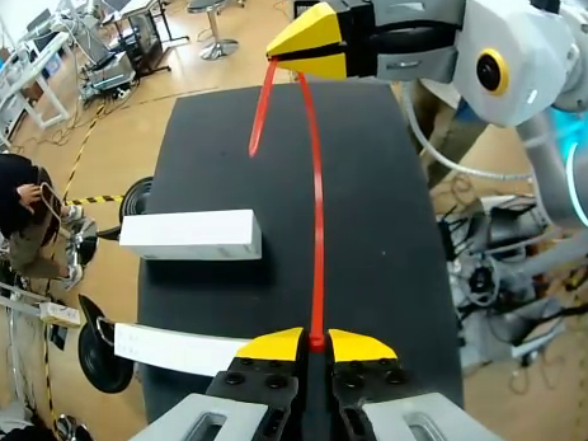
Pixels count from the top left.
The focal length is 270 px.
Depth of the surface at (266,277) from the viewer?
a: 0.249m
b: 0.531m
b
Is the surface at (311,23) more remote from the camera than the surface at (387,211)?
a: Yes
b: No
b
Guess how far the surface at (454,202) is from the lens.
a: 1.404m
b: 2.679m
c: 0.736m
a
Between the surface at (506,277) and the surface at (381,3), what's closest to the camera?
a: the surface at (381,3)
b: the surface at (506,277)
a
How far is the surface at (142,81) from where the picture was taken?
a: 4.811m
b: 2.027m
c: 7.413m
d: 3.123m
b
